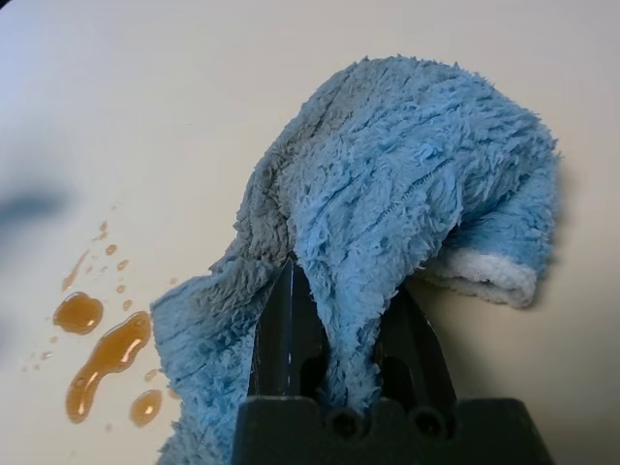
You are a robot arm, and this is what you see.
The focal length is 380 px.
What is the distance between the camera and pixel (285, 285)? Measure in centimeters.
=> 9.6 centimeters.
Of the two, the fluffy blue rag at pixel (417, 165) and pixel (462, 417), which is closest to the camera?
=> The closer one is pixel (462, 417).
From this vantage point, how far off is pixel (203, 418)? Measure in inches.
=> Around 3.9 inches.
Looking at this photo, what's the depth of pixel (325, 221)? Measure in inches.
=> Its depth is about 3.6 inches.
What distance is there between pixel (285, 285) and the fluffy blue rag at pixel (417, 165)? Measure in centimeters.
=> Roughly 4.3 centimeters in a straight line.
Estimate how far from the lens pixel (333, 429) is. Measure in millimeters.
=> The camera is 63 millimeters from pixel (333, 429).
